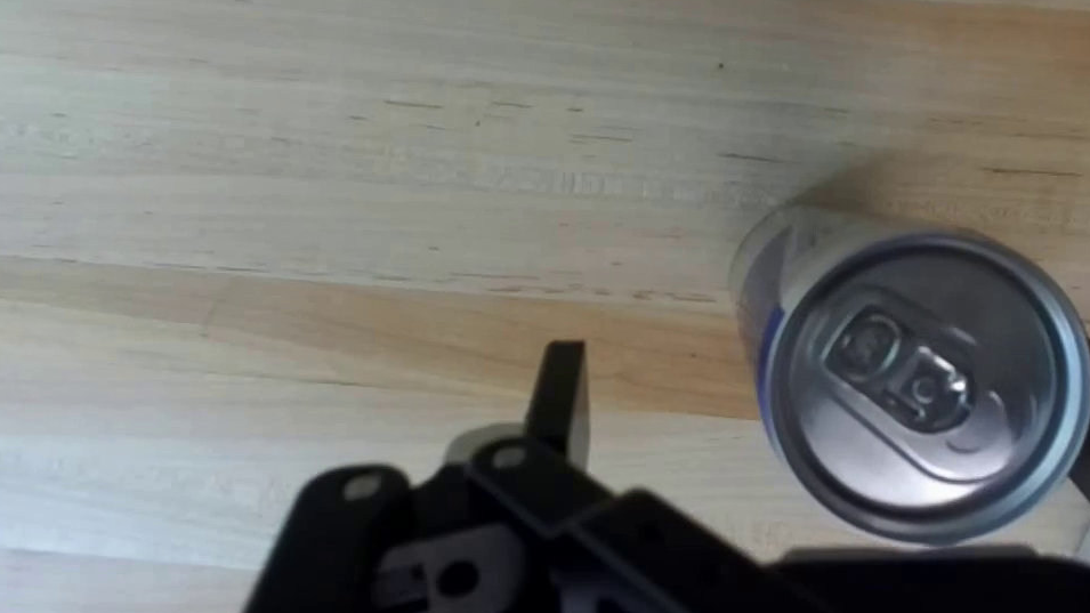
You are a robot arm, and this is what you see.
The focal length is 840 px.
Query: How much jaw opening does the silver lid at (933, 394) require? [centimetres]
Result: Roughly 5.5 cm.
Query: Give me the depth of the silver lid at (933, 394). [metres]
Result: Roughly 0.146 m.
